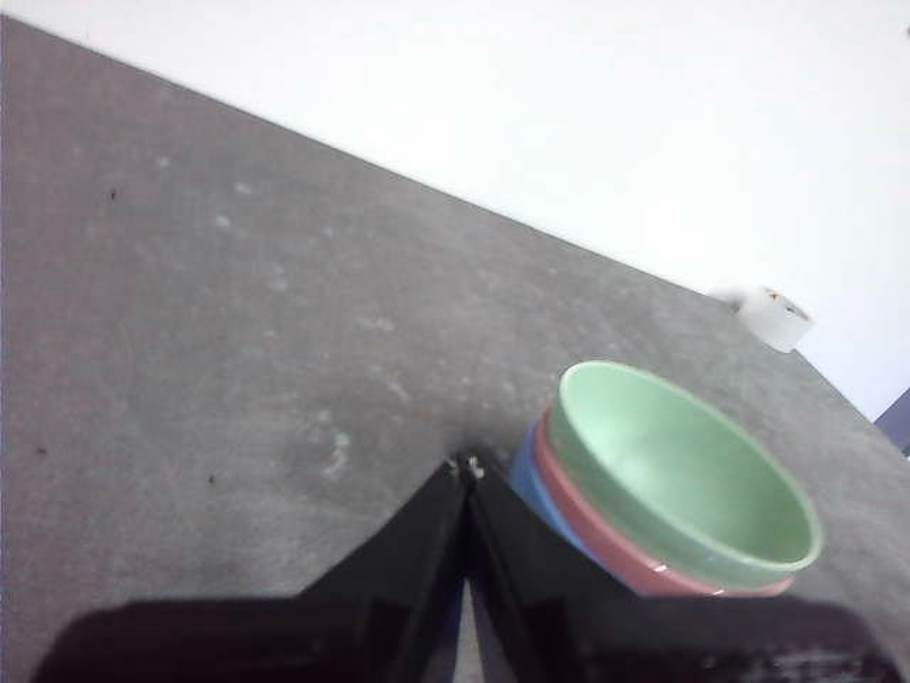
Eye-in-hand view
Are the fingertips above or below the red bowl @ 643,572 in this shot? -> Above
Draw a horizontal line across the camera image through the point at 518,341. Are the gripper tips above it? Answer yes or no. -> No
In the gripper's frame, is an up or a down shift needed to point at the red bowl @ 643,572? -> Down
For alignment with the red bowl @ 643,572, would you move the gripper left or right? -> Right
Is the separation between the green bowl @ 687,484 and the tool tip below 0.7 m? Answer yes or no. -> Yes
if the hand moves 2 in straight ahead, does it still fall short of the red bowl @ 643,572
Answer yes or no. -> Yes
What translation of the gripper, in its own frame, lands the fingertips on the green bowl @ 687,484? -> 0.138 m right / 0.153 m down / 0.233 m forward
